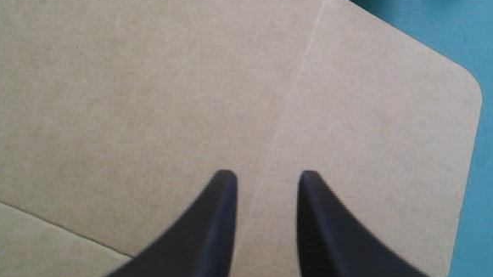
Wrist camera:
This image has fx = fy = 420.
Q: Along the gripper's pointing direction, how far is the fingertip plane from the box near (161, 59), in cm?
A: Looking down the gripper's axis, the fingertips are behind the box near (161, 59) by 15.4 centimetres.
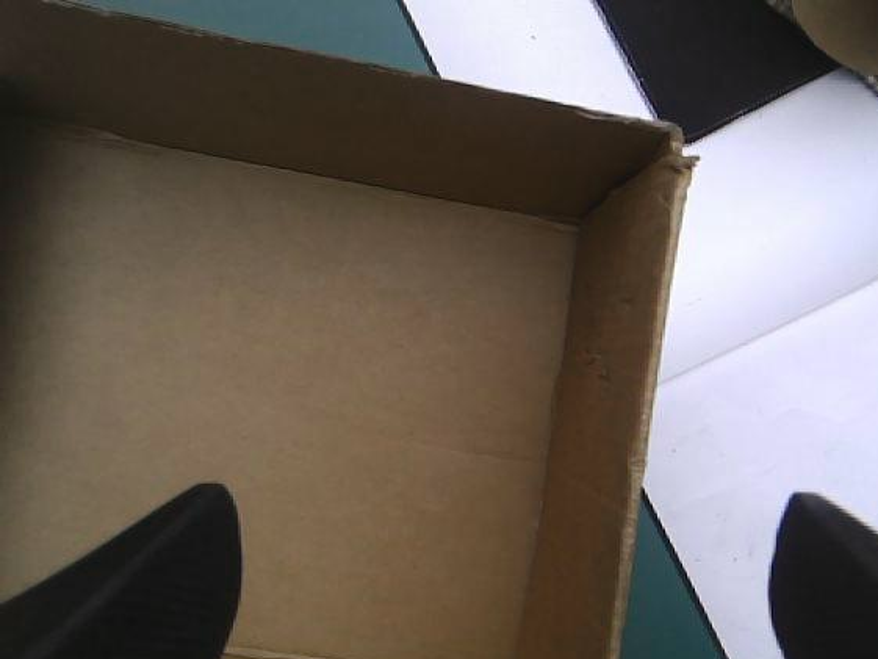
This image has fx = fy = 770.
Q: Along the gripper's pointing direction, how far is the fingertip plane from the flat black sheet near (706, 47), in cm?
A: Looking down the gripper's axis, the fingertips are behind the flat black sheet near (706, 47) by 38.3 centimetres.
